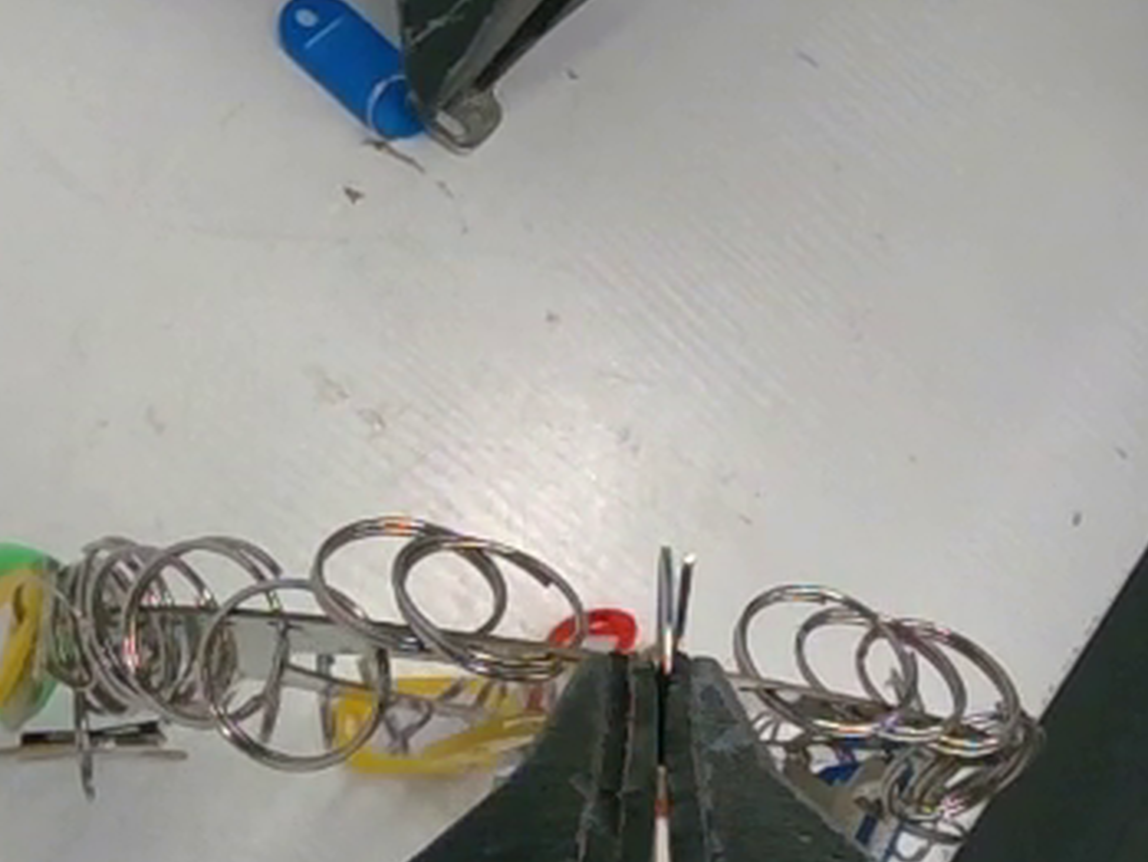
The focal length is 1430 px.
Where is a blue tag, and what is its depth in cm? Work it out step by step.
Position in the image: (337, 44)
Edges: (288, 3), (422, 125)
Apparent span = √((422 - 288)² + (125 - 3)²) = 181 px
Physical span ≈ 4.7 cm
Depth = focal length · physical span / apparent span = 1430 · 4.7 / 181 = 37.1 cm
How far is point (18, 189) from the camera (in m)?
0.35
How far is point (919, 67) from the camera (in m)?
0.43
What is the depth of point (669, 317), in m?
0.39
